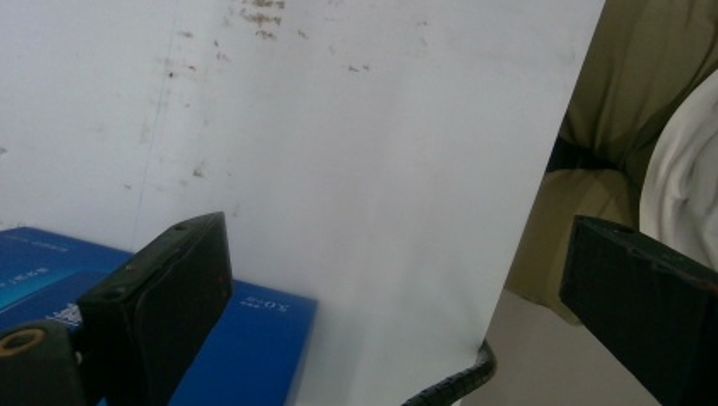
Q: The point at x=125, y=275 and the point at x=249, y=81: which of them is farther from the lens?
A: point at x=249, y=81
Q: The point at x=485, y=33 or the point at x=522, y=246, which one's closer?
A: point at x=485, y=33
Q: How far would I have to move to get from the point at x=275, y=362 to the point at x=485, y=33 in a straight line in centimeters?
A: 26.3
Q: How far back from the lens is the point at x=384, y=106 in centimeters?
A: 27.8
Q: I'd like to know which is nearer the camera: the point at x=275, y=362 or the point at x=369, y=179.
A: point at x=275, y=362
